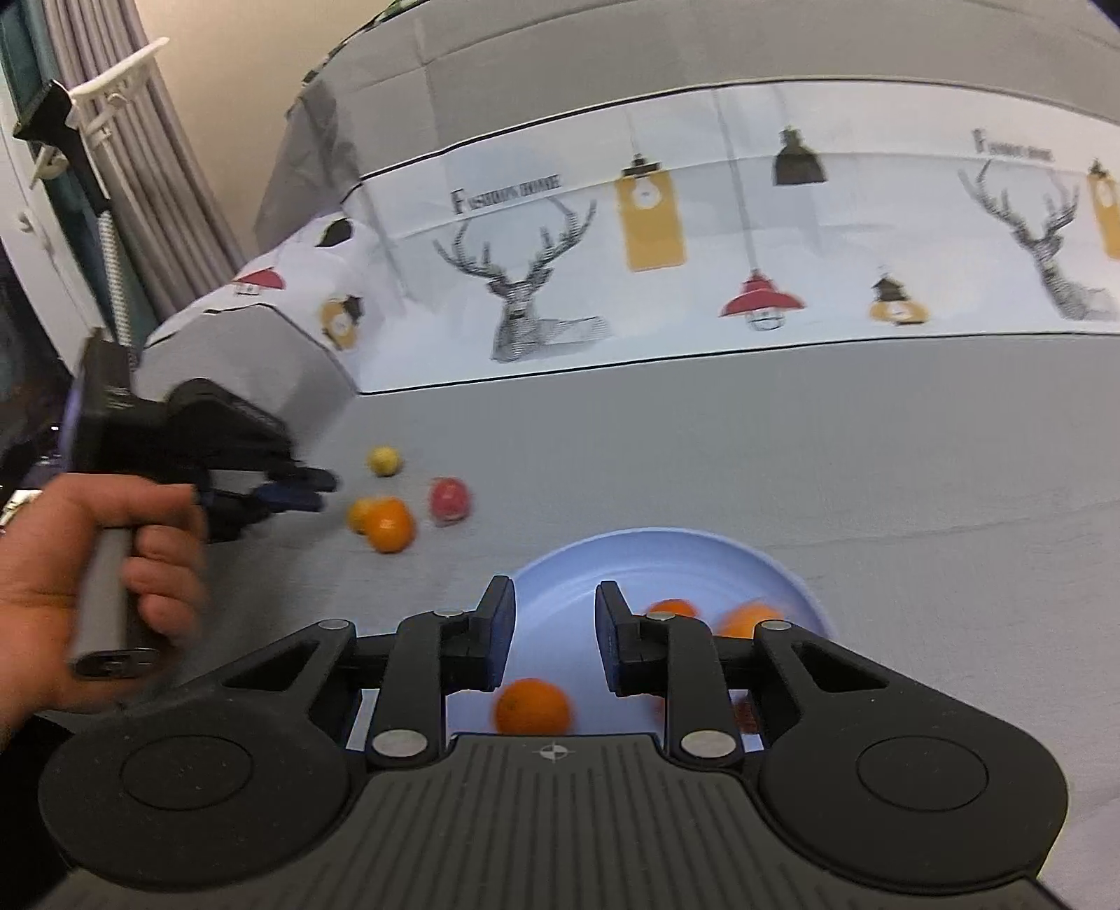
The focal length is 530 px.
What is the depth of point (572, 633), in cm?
27.6
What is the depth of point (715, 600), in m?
0.262
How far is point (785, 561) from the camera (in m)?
0.274
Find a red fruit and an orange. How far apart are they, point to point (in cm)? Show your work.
Red fruit: pixel (449, 500), depth: about 36.3 cm
Orange: pixel (530, 705), depth: about 22.2 cm
Offset across the image: about 10.6 cm
Depth offset = 36.3 - 22.2 = 14.1 cm
Distance = sqrt(offset across the image^2 + depth offset^2) = sqrt(10.6^2 + 14.1^2) = 17.6 cm
